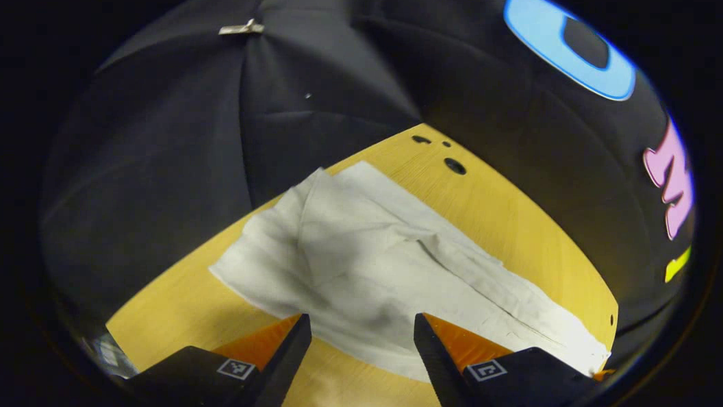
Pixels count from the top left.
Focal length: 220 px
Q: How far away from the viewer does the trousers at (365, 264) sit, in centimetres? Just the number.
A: 20.6
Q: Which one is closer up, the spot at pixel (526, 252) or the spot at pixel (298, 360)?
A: spot at pixel (298, 360)
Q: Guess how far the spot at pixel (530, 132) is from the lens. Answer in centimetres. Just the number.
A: 35.6
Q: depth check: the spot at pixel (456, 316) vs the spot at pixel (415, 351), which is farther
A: spot at pixel (456, 316)
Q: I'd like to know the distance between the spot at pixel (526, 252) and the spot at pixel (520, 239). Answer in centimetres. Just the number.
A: 3.1
